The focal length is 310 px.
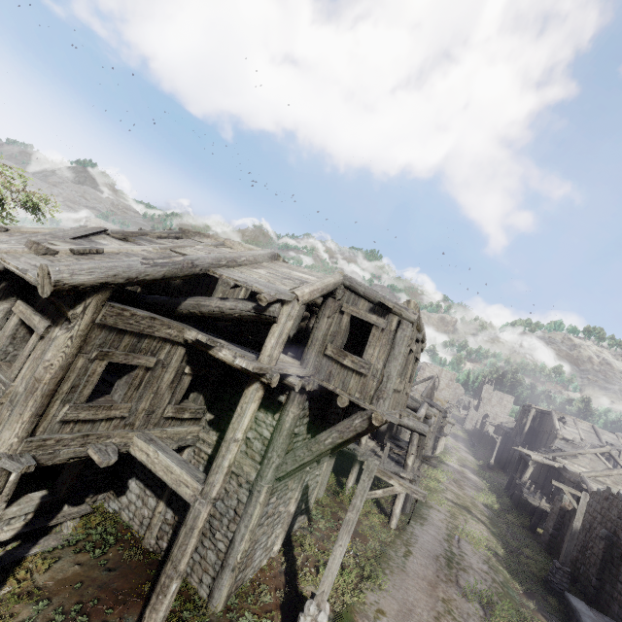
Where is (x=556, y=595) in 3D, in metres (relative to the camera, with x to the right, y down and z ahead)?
(11.42, 13.23, 14.47)

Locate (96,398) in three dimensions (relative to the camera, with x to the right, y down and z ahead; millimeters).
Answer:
(-4500, 1847, 6531)

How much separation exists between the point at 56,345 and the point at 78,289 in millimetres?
1110

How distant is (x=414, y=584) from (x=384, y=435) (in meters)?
7.47

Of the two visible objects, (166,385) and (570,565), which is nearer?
(166,385)

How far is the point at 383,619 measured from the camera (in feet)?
29.4

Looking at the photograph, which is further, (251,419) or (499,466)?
(499,466)

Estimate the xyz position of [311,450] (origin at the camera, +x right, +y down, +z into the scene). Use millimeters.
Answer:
(13, 3616, 8062)

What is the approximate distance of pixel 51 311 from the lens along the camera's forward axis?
5.93m

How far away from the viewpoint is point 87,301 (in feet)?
18.2

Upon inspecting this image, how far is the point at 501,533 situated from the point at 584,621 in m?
8.19

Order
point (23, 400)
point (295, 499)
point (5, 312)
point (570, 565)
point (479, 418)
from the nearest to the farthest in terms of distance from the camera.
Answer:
point (23, 400), point (5, 312), point (295, 499), point (570, 565), point (479, 418)

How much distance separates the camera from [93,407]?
20.5 ft

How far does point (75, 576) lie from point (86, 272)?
7.70 m

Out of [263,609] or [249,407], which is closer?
[249,407]

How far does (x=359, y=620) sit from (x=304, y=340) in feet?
30.1

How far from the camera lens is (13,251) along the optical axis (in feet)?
20.1

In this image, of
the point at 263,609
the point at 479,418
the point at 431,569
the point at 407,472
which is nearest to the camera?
the point at 263,609

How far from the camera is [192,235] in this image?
11.7 m

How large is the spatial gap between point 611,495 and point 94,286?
24982 mm

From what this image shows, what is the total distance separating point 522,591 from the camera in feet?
44.6

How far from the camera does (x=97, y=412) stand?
634cm

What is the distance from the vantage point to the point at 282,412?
8.53 m
